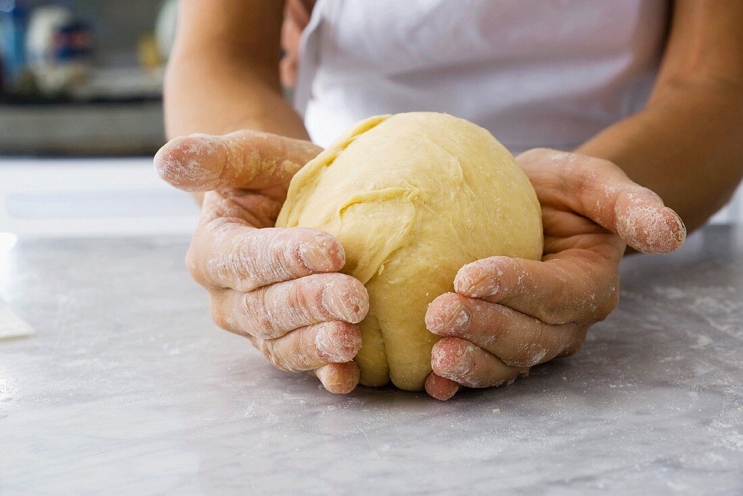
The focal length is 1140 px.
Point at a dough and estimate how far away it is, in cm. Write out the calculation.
Pixel: (413, 224)
Endpoints: (370, 384), (441, 115)
Span in pixels = sqrt((441 - 370)**2 + (384 - 115)**2) = 278 px
Actual span ~ 14.0 cm
Depth = focal length * actual span / span in pixels = 1140 * 14.0 / 278 = 57.4 cm
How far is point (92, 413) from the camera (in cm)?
55.9
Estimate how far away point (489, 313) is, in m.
0.529
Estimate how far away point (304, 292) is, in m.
0.529
